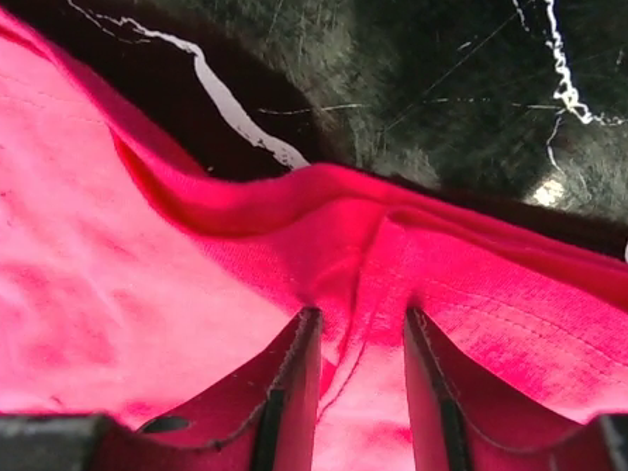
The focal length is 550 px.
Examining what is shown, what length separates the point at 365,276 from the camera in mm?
137

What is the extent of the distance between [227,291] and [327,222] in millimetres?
53

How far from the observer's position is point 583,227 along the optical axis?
0.121 m

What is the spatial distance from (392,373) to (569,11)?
108mm

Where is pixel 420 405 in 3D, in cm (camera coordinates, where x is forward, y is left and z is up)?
(10.7, -2.1, -3.4)

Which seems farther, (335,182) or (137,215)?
(137,215)

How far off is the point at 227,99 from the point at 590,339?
0.100 metres

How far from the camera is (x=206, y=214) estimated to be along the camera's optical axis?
0.115 meters

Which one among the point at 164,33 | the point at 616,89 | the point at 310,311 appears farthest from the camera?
the point at 310,311

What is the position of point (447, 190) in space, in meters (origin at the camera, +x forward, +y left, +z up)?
(0.125, -0.031, 0.010)

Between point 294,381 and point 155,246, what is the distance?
79 millimetres

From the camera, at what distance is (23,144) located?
147 millimetres

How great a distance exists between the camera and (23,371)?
0.220 metres

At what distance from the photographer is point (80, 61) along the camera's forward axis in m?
0.130

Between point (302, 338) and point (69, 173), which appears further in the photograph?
point (69, 173)

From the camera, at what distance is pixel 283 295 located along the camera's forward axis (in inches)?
5.55

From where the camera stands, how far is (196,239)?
0.386ft

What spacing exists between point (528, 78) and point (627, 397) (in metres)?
0.086

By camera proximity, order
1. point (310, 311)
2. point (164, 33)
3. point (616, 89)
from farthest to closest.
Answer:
1. point (310, 311)
2. point (164, 33)
3. point (616, 89)

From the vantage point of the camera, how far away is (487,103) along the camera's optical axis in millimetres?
108

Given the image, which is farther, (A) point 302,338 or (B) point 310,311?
(B) point 310,311

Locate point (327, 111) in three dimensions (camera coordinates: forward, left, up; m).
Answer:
(0.120, -0.003, 0.027)

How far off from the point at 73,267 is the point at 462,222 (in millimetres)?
122
